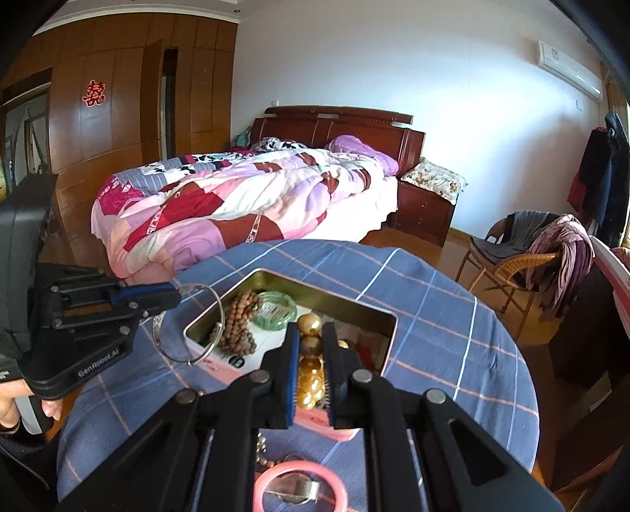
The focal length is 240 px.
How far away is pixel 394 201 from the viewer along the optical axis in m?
1.849

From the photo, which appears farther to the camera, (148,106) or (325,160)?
(148,106)

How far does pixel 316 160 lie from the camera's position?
5.365 feet

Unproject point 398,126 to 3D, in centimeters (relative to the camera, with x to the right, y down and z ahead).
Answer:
(82.0, -128.4, 179.7)

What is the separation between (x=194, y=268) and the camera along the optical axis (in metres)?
0.375

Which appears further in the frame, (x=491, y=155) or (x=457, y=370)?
(x=491, y=155)

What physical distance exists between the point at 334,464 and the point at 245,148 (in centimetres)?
306.3

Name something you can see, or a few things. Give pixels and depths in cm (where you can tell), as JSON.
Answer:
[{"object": "thin silver bangle", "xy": [215, 323]}, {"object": "pink bangle", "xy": [299, 490]}, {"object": "open pink tin box", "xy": [388, 315], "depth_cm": 26.7}, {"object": "green glass bangle", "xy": [276, 311]}, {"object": "amber bead bracelet", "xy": [311, 368]}]

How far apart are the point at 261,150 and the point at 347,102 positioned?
3.409 ft

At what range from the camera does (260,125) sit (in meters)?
2.543

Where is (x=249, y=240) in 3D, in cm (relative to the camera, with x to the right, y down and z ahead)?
(-15.9, -7.8, 65.2)

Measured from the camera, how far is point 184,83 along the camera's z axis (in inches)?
81.05

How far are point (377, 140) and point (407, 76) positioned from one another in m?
0.787

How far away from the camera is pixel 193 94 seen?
2258mm

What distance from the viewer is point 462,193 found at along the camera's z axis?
182.6cm

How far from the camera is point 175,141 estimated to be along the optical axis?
2.410 m

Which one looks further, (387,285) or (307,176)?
(307,176)

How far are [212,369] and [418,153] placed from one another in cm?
216.3
